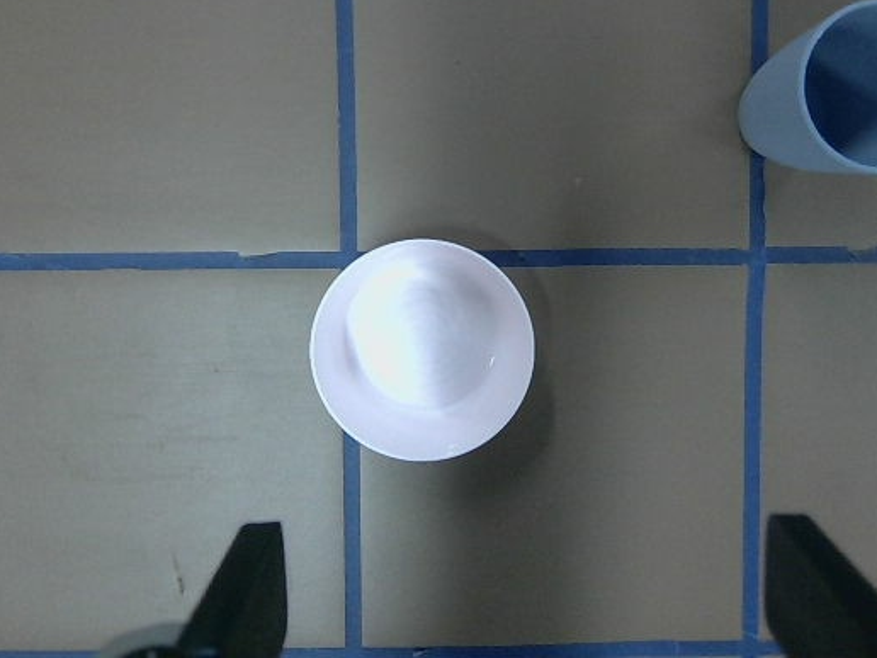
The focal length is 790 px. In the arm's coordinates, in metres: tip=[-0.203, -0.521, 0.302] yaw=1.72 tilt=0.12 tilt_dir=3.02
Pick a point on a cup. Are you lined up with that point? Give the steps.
Cup: pixel (864, 96)
Going straight down, the gripper lands at: (468, 350)
Error right in the picture ~ 0.214 m
Error up in the picture ~ 0.138 m
Picture right, in the arm's axes = (cos(yaw), sin(yaw)) = (cos(1.72), sin(1.72)) = (-0.149, 0.989)
Picture up, in the arm's axes = (-sin(yaw), cos(yaw)) = (-0.989, -0.149)
Move = error right * picture right + error up * picture up = 0.214 * (-0.149, 0.989) + 0.138 * (-0.989, -0.149) = (-0.168, 0.191) m
Goal = tip + move = (-0.203, -0.521) + (-0.168, 0.191) = (-0.371, -0.330) m
Distance to move = sqrt((-0.168)**2 + 0.191**2) = 0.254 m
Lined up (within 0.02 m)? 0.254 >= 0.02, so no
